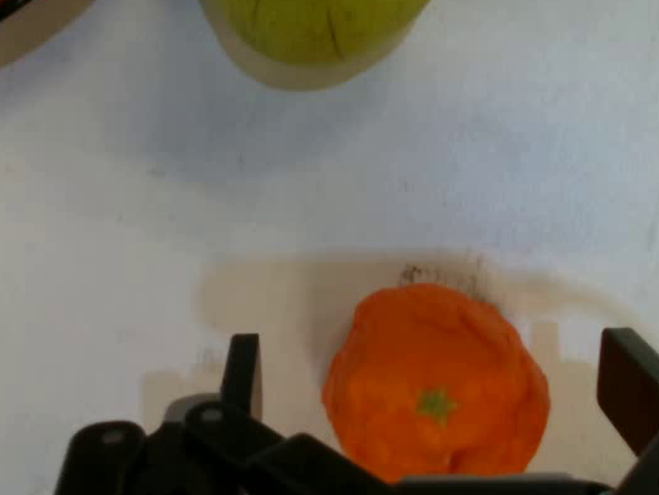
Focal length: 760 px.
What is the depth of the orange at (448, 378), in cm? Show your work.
Real size ≈ 6.3 cm
Edges: (323, 388), (542, 372)
Size in pixels = √((542 − 323)² + (388 − 372)²) = 220 px
Depth = focal length × real size ÷ size in pixels = 760 × 6.3 ÷ 220 = 21.8 cm
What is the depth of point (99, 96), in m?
0.262
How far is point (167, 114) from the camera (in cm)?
25.8
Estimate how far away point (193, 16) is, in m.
0.257
